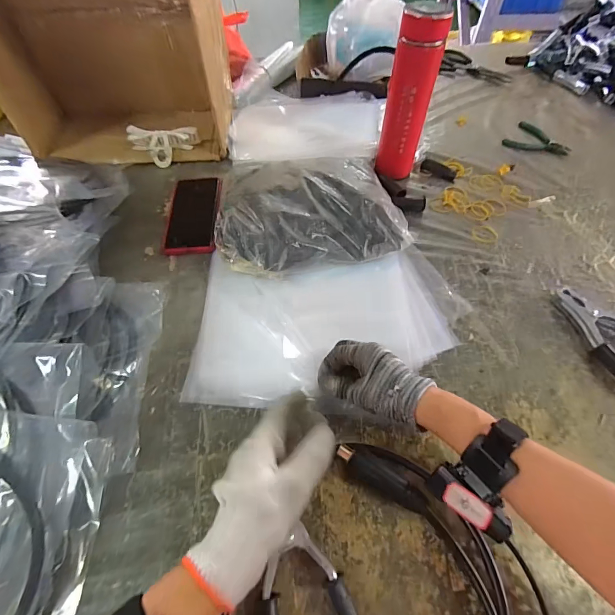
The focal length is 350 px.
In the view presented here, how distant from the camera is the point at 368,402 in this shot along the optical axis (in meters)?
0.33

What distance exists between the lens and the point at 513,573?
30.5 centimetres

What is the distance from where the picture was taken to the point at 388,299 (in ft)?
1.51

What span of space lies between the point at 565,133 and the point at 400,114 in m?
0.42

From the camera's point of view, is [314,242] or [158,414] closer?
[158,414]

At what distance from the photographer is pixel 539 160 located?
660mm

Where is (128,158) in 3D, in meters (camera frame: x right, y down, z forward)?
(-0.328, -0.273, 0.641)

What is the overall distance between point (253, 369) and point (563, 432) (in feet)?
1.14

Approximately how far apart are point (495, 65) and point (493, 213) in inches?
23.06

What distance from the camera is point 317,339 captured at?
43.8cm

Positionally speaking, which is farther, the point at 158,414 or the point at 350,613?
the point at 158,414

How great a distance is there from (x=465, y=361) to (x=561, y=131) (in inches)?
23.82

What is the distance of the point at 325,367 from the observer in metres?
0.37

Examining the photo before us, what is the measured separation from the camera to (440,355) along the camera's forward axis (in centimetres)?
42.2

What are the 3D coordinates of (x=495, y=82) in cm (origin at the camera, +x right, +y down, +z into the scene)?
(45.3, -54.0, 84.2)

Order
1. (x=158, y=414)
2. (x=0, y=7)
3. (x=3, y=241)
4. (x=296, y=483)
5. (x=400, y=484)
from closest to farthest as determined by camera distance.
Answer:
(x=296, y=483)
(x=400, y=484)
(x=158, y=414)
(x=3, y=241)
(x=0, y=7)

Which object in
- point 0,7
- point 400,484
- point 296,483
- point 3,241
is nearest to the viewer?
point 296,483

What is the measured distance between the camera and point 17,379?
13.62 inches

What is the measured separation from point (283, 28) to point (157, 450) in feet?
5.25

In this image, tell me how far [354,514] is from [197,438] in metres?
0.17

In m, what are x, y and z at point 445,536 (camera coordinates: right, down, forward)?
(0.126, 0.208, 0.319)

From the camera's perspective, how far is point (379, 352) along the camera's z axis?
1.128ft

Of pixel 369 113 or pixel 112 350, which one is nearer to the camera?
pixel 112 350
